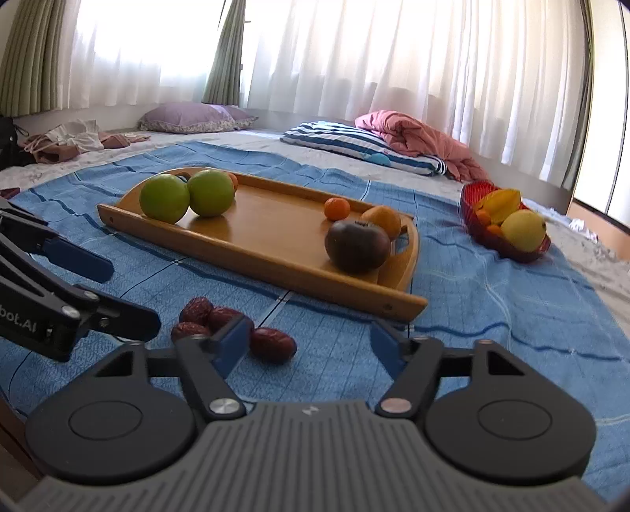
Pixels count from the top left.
- Compare the point at column 404, row 119 with the point at column 204, row 245: which one is closer to the camera?
A. the point at column 204, row 245 B. the point at column 404, row 119
- A.
- Say the depth of the point at column 545, row 147.
A. 256.2 centimeters B. 127.3 centimeters C. 515.5 centimeters D. 63.3 centimeters
- B.
- Find the distance between the point at column 98, row 228 and the camera.
A. 9.4 centimeters B. 13.7 centimeters C. 29.0 centimeters D. 19.9 centimeters
- C.
